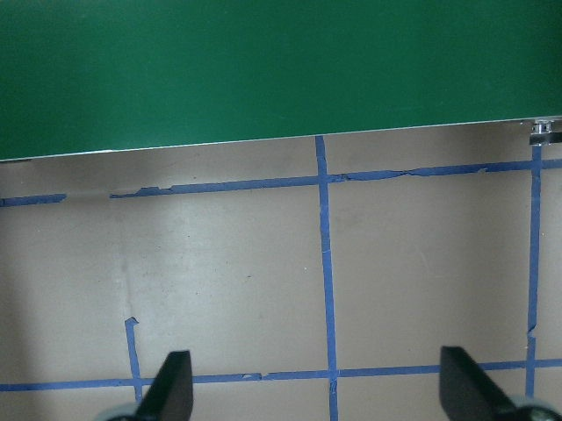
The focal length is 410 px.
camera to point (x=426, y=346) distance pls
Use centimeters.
49.1 cm
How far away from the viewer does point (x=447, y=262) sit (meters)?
0.475 m
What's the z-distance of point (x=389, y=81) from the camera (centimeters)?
38.0 cm
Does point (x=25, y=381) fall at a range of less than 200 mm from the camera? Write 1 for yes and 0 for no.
0
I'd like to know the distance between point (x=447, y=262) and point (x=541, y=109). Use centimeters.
19.0 cm
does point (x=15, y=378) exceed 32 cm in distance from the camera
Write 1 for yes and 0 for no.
1
